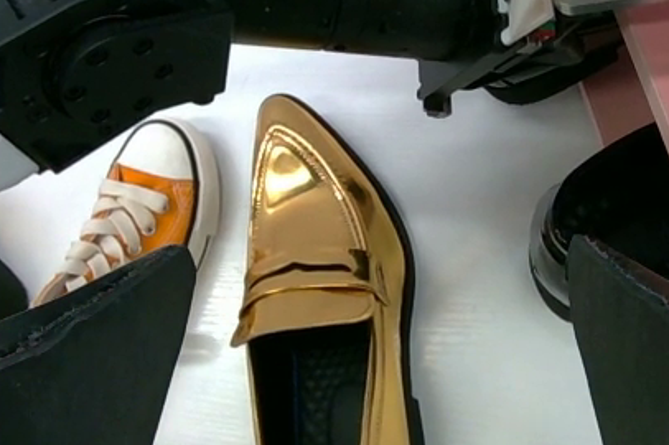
> Would a block dropped immediately to the image-left of the orange sneaker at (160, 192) crowd the space between the orange sneaker and the shiny gold loafer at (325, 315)?
no
> Suppose the right side of the image were blacked out. Would the orange sneaker be hidden?
no
